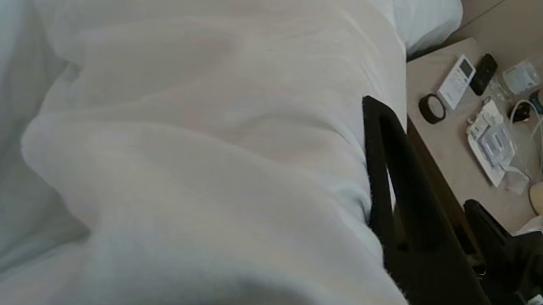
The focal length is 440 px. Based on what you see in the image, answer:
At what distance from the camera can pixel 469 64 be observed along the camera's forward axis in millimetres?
886

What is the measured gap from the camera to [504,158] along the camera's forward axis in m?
0.816

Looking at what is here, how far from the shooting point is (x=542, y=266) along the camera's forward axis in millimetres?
403

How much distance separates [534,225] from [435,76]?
347 mm

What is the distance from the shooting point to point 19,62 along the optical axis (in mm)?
331

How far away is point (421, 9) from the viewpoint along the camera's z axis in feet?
2.502

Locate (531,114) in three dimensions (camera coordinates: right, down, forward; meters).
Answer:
(0.590, -0.085, 0.933)

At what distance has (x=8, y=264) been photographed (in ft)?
1.429

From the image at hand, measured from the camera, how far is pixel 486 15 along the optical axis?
0.964 meters

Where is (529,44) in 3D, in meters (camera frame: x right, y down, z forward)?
(0.578, -0.241, 0.919)

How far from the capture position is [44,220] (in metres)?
0.425

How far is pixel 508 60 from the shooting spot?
0.961 meters

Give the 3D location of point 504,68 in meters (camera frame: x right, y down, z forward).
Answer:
(0.545, -0.197, 0.969)

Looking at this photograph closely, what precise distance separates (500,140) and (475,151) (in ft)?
0.318
